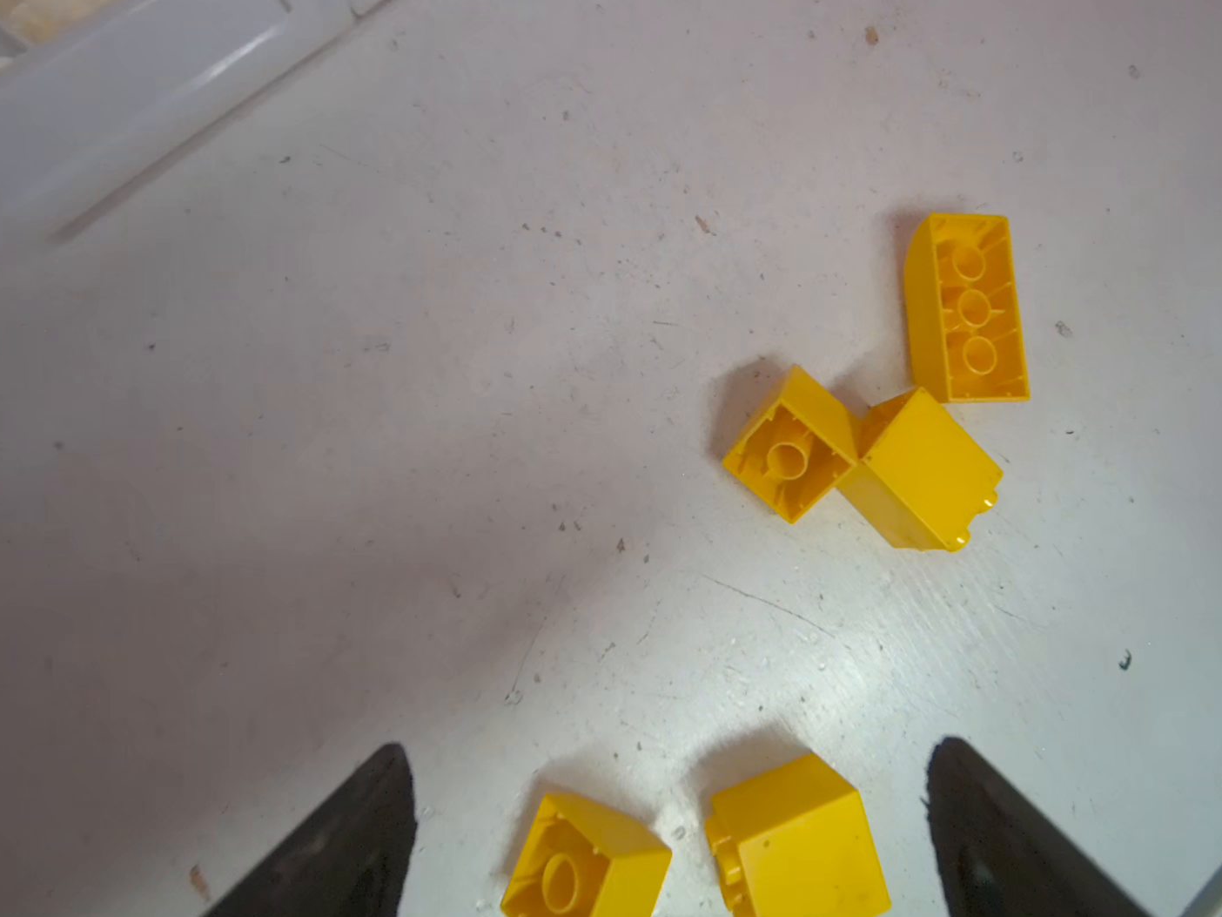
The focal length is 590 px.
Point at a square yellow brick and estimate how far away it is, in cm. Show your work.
Location: (788, 832)
Endpoints: (721, 891), (868, 827)
Size in the image = sqrt((868 - 721)**2 + (891 - 827)**2) = 160 px
Physical size ~ 4.8 cm
Depth = focal length * physical size / size in the image = 590 * 4.8 / 160 = 17.7 cm
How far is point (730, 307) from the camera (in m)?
0.214
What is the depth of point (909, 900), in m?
0.197
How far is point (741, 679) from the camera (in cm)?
19.7
